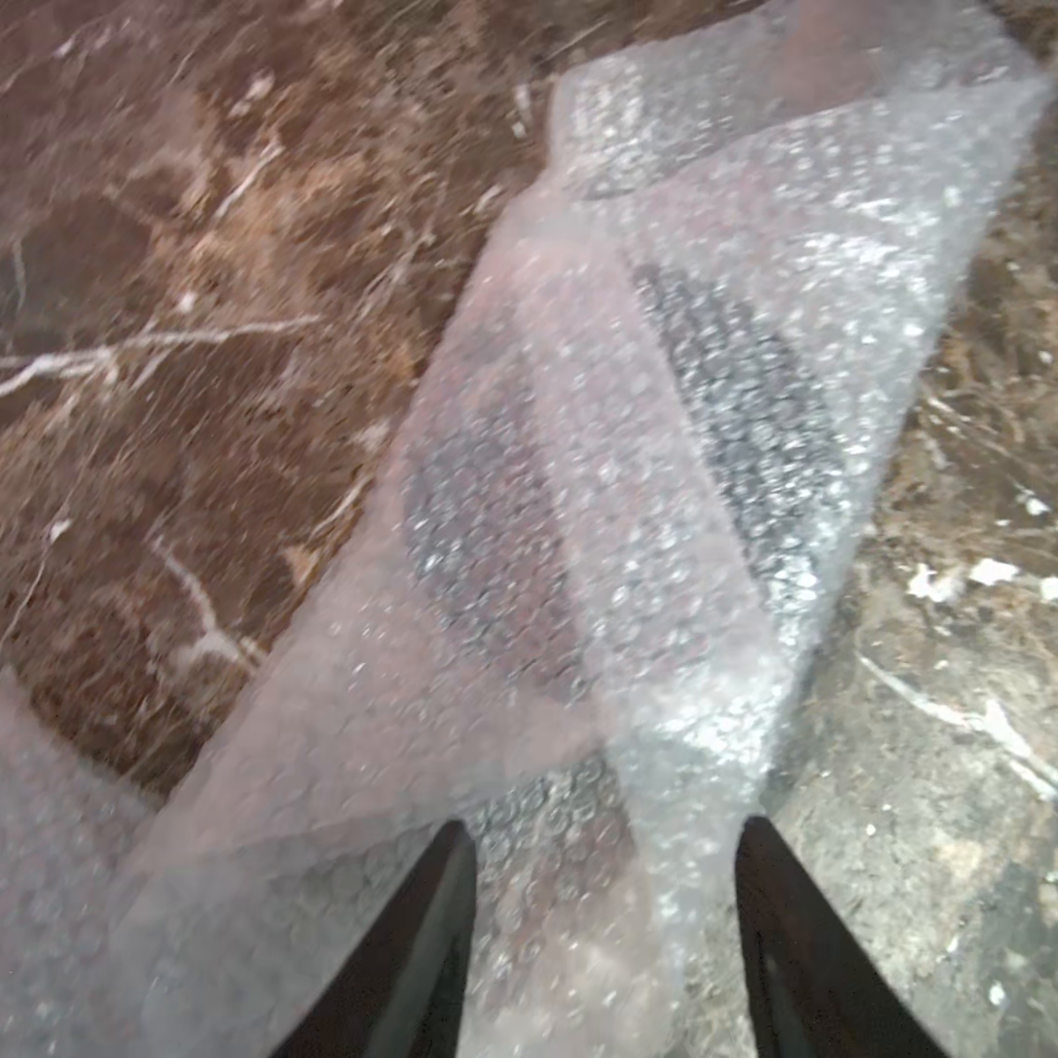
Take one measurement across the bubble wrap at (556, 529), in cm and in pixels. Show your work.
Physical size ≈ 17.3 cm
Endpoints: (388, 462), (820, 634)
Apparent size = sqrt((820 - 388)^2 + (634 - 462)^2) = 465 px
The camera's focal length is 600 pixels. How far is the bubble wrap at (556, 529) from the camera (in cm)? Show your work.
Distance from the camera = focal length * physical size / apparent size = 600 * 17.3 / 465 = 22.3 cm
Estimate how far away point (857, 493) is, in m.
0.22
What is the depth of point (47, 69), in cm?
30.1
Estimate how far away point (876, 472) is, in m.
0.22
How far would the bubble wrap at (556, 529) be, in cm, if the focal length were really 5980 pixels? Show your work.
Distance from the camera = focal length * physical size / apparent size = 5980 * 17.3 / 465 = 222.5 cm
